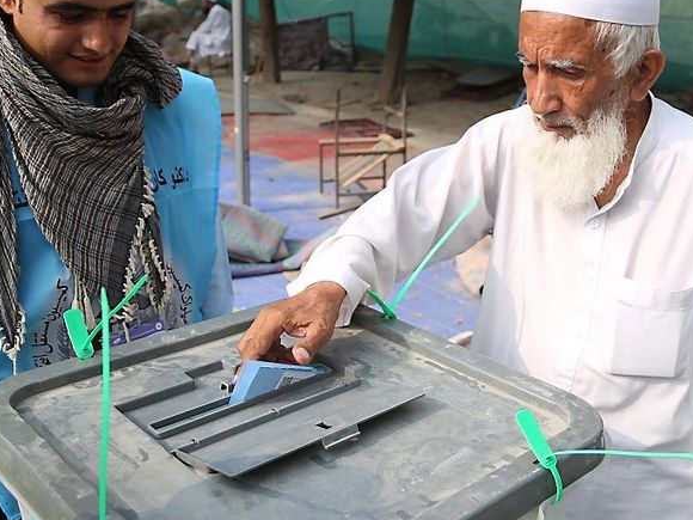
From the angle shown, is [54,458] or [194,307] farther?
[194,307]

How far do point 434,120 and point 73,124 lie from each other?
10.9 meters

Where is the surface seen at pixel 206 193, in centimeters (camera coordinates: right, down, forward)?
(-31, -15, 175)

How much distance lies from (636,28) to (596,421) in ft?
2.75

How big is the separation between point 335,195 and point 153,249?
603 cm

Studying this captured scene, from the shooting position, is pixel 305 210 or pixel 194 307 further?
pixel 305 210

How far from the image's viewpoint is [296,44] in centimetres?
1681

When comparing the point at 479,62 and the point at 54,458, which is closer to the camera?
the point at 54,458

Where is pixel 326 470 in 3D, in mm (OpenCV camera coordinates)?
(-23, 257, 978)

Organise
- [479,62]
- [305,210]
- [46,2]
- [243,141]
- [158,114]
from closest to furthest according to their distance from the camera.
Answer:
[46,2] < [158,114] < [243,141] < [305,210] < [479,62]

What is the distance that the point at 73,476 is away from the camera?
93 cm

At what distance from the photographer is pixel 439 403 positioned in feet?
3.76

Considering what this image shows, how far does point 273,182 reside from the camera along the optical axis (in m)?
8.17

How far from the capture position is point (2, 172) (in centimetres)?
146

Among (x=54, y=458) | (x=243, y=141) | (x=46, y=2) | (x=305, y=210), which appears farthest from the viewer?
(x=305, y=210)

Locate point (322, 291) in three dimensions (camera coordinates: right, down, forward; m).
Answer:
(-0.04, 0.05, 1.37)

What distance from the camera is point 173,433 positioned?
105cm

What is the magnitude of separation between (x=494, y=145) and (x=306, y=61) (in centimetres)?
1556

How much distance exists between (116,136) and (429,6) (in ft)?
51.3

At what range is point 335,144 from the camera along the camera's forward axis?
6.99m

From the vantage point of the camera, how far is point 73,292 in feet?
5.03

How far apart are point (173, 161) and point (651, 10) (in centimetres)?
104

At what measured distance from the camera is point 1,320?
146cm
